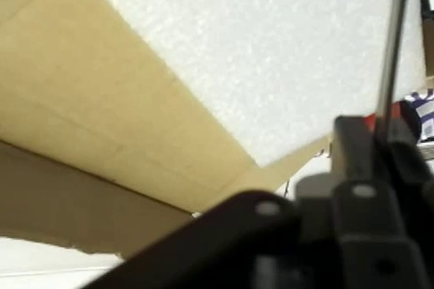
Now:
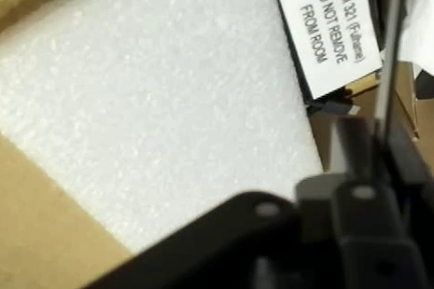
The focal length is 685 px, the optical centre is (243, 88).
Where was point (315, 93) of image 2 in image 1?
[433, 5]
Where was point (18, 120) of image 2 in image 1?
[146, 15]
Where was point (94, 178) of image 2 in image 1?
[208, 70]
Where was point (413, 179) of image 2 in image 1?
on the gripper
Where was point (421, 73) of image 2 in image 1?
out of view
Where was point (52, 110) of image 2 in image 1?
[179, 8]
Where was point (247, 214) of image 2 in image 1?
on the gripper
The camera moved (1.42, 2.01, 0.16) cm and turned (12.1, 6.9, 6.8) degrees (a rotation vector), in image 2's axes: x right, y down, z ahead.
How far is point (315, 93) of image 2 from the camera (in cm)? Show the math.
Same point in image 1: (433, 5)
Lens distortion: small
Without the rotation = (433, 5) rotated by (-12.1, -6.9, -6.8) degrees = (343, 134)
Shift in y = 134 - 93 = 41 px
Pixels from centre = 134 - 88 = 46 px
Depth = (focal length · move down - pixels from centre · move ahead) / shift = (685 · 2.01 - 46 · 0.16) / 41 = (1376.85 - 7.36) / 41 = 1369.49 / 41 = 33.4 cm
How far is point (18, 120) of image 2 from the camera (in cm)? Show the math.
Same point in image 1: (146, 15)
Lens distortion: small
Without the rotation = (146, 15) rotated by (-12.1, -6.9, -6.8) degrees = (60, 177)
Shift in y = 177 - 120 = 57 px
Pixels from centre = 177 - 88 = 89 px
Depth = (focal length · move down - pixels from centre · move ahead) / shift = (685 · 2.01 - 89 · 0.16) / 57 = (1376.85 - 14.24) / 57 = 1362.61 / 57 = 23.9 cm
